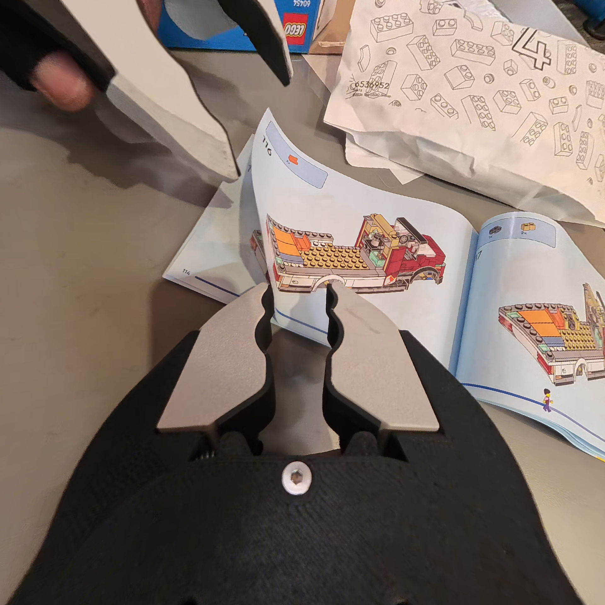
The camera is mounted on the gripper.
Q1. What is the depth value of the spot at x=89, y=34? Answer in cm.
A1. around 7.8cm

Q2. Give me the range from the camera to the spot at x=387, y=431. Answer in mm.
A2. around 62mm

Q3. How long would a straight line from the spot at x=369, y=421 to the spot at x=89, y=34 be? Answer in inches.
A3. around 5.5in

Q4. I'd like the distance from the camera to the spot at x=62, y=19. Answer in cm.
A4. around 7.4cm

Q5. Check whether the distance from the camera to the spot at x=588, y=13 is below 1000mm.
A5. no

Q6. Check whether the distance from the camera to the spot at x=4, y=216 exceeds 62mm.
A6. yes

